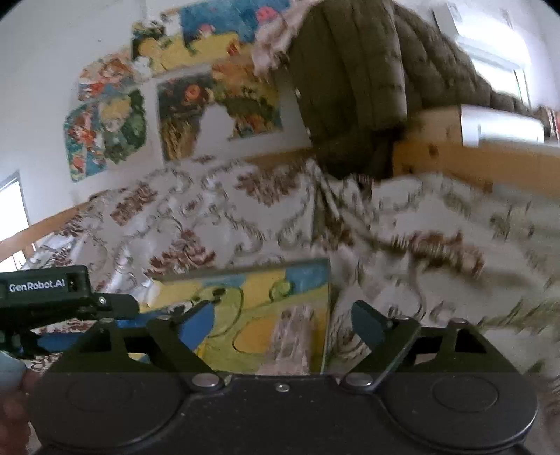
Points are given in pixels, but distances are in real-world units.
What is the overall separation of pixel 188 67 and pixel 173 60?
0.091m

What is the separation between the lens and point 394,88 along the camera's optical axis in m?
0.472

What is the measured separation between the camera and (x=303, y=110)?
0.776 meters

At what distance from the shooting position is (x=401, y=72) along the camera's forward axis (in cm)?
47.0

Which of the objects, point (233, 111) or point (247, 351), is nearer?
point (247, 351)

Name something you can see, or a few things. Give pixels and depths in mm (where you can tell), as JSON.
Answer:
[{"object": "floral bedspread", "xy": [210, 217], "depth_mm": 607}, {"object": "blurred clear-wrapped snack", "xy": [292, 338]}]

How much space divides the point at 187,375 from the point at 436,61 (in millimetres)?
834

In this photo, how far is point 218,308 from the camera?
1.255 ft

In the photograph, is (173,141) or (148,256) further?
(173,141)

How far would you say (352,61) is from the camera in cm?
53.5

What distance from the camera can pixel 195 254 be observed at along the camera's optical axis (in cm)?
54.1

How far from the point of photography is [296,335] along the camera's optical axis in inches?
9.05

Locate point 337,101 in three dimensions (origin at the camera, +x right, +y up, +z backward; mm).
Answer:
(153, 390, -646)

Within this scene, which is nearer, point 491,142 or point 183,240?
point 491,142

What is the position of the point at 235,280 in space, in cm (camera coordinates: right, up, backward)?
(-8.0, -6.6, -43.3)

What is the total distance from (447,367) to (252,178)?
26.31 inches

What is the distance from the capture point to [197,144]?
3.370 ft

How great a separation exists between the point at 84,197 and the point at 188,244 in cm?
93.6
